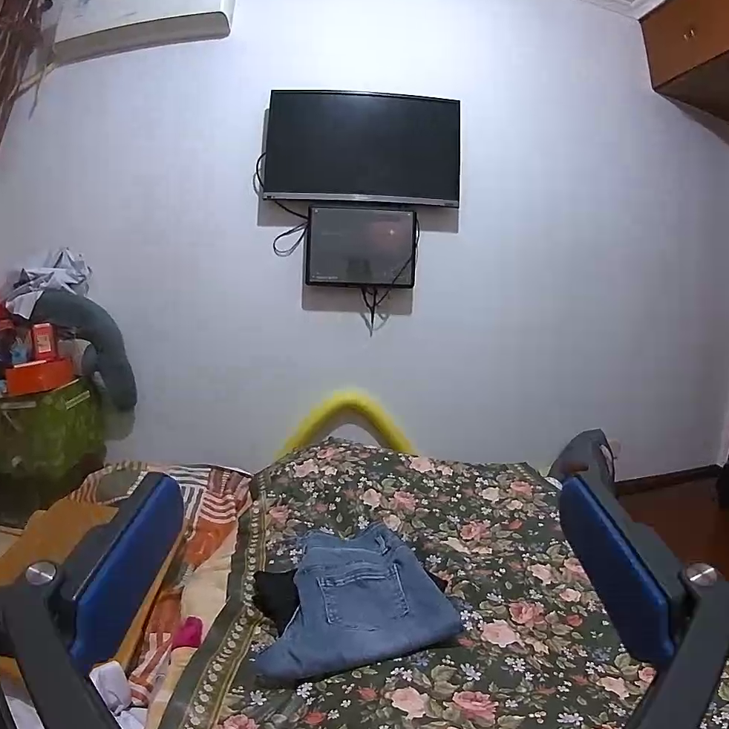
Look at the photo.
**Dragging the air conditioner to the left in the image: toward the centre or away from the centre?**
Away from the centre

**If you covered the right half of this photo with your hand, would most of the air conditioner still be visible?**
Yes

